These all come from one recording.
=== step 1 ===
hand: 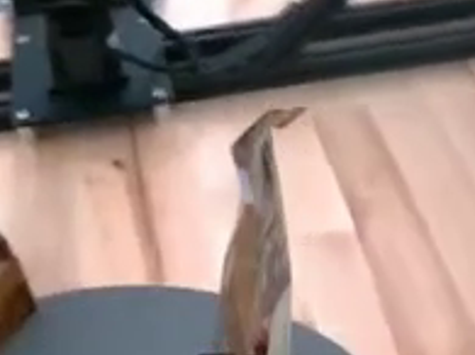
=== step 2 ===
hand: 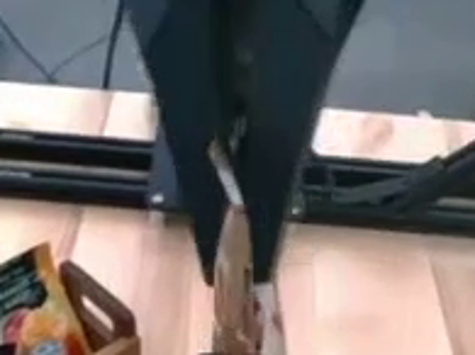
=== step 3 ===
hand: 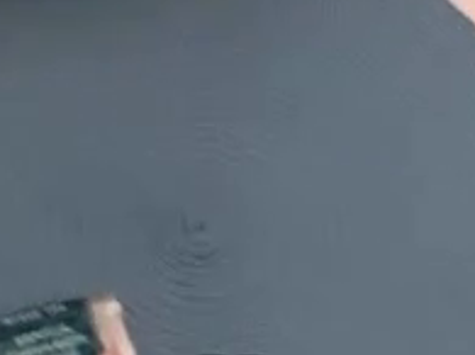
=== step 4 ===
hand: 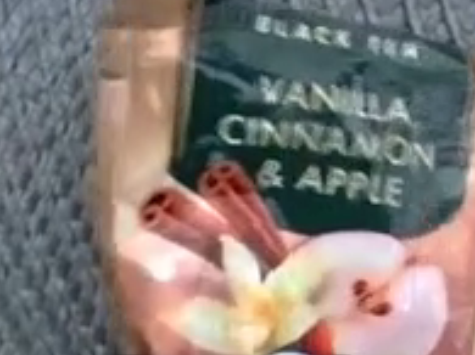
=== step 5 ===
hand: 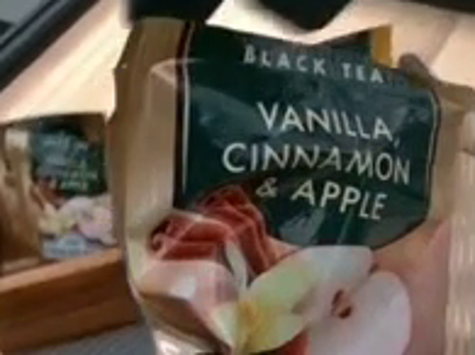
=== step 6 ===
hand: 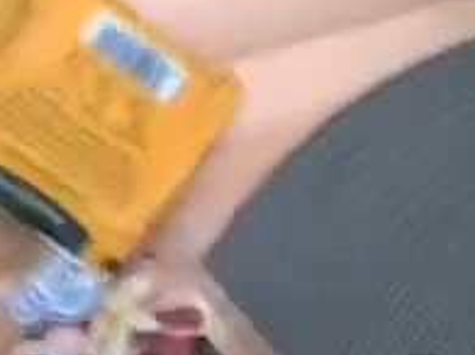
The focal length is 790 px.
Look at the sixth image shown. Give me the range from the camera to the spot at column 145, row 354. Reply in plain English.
20.8 cm from the camera.
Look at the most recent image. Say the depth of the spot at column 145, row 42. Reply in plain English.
23.5 cm, roughly.
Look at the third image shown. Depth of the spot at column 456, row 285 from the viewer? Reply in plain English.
About 35.5 cm.
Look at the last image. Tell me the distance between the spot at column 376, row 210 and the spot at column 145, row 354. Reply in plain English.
8.2 cm
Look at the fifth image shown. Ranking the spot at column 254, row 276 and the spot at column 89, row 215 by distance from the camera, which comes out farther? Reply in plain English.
The spot at column 89, row 215, by depth.
